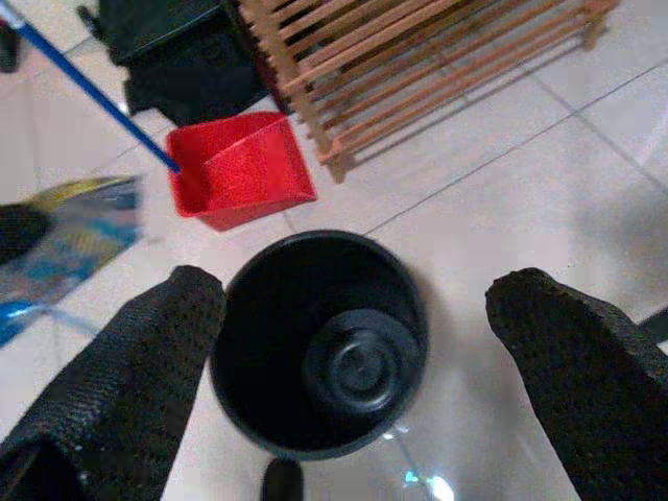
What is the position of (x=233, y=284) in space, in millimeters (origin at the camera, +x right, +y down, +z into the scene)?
(-121, 47, 522)

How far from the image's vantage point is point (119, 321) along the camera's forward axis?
0.243ft

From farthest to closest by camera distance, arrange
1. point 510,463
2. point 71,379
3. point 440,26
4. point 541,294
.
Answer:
point 440,26 → point 510,463 → point 541,294 → point 71,379

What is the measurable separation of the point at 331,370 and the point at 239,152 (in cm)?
51.6

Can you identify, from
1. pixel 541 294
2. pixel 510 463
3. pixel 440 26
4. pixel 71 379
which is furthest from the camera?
pixel 440 26

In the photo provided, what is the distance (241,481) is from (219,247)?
425mm

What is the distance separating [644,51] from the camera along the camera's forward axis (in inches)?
29.32

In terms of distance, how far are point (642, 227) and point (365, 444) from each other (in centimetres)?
55.0

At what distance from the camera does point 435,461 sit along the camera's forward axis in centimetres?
60.7

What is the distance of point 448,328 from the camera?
0.669 m

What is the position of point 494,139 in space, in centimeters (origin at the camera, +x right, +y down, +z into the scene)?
(29.7, -19.5, 77.0)

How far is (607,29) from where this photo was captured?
0.778m

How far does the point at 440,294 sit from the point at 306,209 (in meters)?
0.308

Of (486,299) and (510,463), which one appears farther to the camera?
(510,463)

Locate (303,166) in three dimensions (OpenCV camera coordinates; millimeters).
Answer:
(-58, -163, 872)

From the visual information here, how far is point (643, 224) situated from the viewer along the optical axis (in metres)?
0.646

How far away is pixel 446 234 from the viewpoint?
732 mm

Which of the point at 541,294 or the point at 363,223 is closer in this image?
the point at 541,294

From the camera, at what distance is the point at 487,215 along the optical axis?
723 millimetres

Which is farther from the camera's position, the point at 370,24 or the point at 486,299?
the point at 370,24

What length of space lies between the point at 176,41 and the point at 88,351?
2.939 ft

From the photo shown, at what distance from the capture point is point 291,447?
446mm

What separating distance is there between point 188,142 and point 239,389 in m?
0.584
